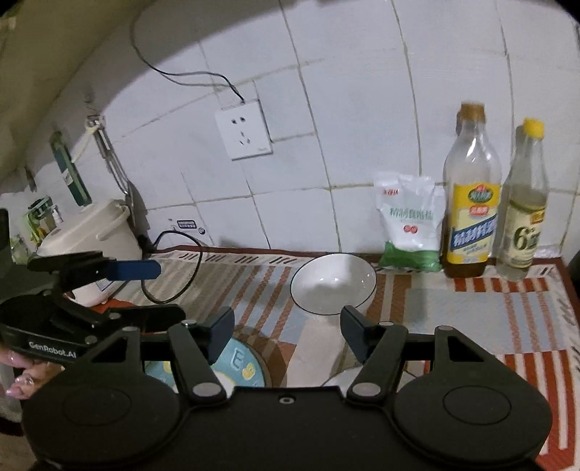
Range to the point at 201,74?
14 inches
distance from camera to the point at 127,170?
23 inches
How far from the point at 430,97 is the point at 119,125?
25 inches
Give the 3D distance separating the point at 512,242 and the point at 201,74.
22 inches
